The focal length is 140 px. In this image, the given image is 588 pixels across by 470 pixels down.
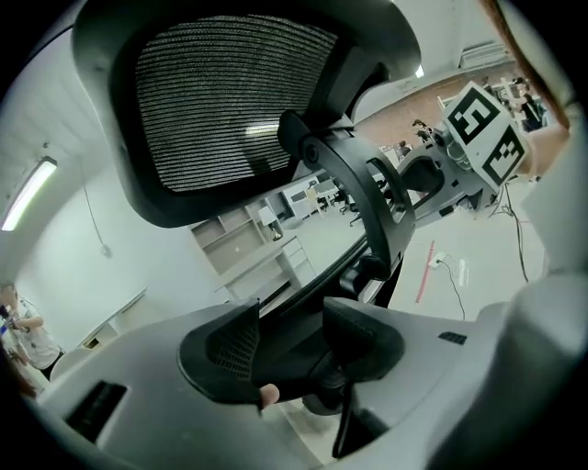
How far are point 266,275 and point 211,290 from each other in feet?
2.09

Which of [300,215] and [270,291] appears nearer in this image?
[270,291]

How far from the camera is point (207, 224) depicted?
4.224ft

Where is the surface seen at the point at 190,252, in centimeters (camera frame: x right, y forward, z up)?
(-99.3, 114.5, -19.0)

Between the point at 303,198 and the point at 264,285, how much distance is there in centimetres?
349.8

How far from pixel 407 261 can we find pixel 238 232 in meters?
1.88

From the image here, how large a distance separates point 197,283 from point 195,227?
22.12 inches

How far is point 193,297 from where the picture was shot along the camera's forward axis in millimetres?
1149

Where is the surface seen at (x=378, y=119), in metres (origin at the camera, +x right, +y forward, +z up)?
(2.982, 3.659, 4.048)

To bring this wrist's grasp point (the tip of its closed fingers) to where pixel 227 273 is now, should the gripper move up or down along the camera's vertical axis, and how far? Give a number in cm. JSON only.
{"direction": "down", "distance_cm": 35.4}

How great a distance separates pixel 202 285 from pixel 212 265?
233 mm

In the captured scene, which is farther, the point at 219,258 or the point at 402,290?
the point at 219,258

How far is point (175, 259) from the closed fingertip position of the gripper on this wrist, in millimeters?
1490

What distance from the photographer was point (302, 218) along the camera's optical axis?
529.0 cm

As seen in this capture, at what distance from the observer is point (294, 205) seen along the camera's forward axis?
5.16 m

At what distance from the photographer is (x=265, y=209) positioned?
1.46 meters

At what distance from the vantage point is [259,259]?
1.23 meters

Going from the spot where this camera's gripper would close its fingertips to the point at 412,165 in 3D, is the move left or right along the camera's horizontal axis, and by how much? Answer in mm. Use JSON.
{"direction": "right", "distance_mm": 164}

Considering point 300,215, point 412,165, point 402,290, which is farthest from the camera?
point 300,215

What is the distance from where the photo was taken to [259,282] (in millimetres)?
1548

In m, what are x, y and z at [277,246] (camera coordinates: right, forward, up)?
(-0.169, 1.353, -0.131)

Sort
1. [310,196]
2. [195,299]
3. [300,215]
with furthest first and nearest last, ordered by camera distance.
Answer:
[300,215] > [310,196] > [195,299]

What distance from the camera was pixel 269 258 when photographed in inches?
49.08

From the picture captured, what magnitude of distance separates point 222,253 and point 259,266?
0.52 m

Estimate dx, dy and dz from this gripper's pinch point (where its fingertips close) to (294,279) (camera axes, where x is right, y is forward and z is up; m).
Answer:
(-0.005, 1.460, -0.489)

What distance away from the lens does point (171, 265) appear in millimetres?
1038

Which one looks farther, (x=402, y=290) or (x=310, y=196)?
(x=310, y=196)
